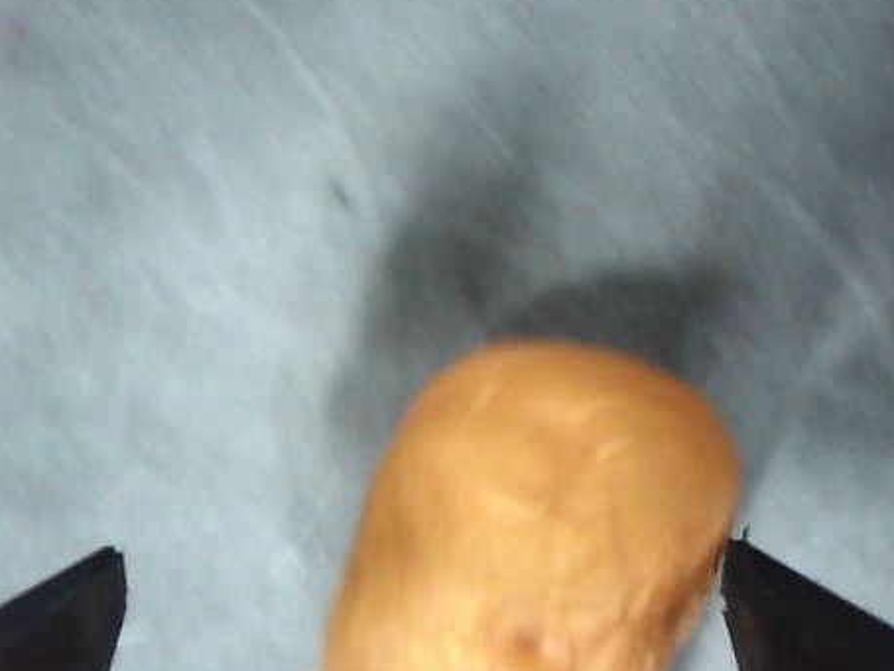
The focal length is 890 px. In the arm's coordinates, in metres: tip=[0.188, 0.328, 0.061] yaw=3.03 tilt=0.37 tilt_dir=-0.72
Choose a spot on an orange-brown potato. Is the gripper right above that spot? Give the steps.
Orange-brown potato: pixel (524, 585)
Going straight down, the gripper lands at: (430, 574)
Gap right in the picture ≈ 0.015 m
Gap up in the picture ≈ 0.005 m
Picture right, in the arm's axes = (cos(yaw), sin(yaw)) = (cos(3.03), sin(3.03)) = (-0.994, 0.111)
Picture up, in the arm's axes = (-sin(yaw), cos(yaw)) = (-0.111, -0.994)
Move = gap right × picture right + gap up × picture up = 0.015 × (-0.994, 0.111) + 0.005 × (-0.111, -0.994) = (-0.015, -0.003) m
New position = tip + move = (0.188, 0.328) + (-0.015, -0.003) = (0.173, 0.325) m
Distance to move = √((-0.015)² + (-0.003)²) = 0.015 m
Lined up (within 0.02 m)? 0.015 < 0.02, so yes
